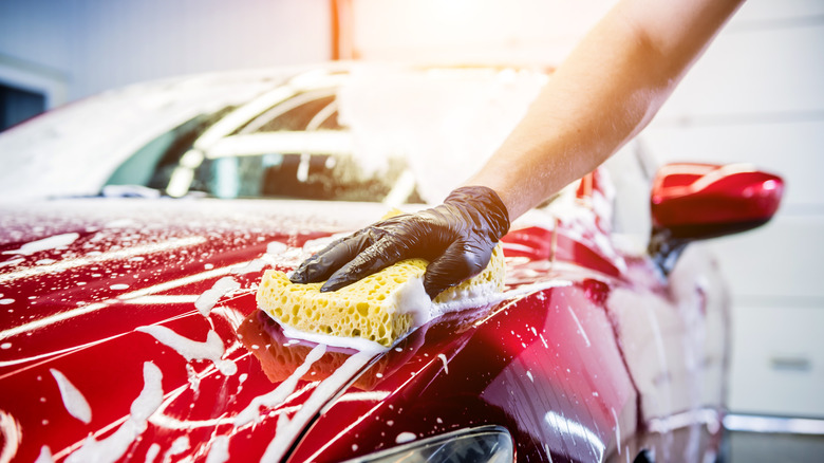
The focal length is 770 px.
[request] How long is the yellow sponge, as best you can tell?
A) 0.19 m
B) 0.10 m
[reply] A
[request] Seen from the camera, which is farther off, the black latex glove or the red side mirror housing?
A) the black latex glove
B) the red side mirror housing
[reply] B
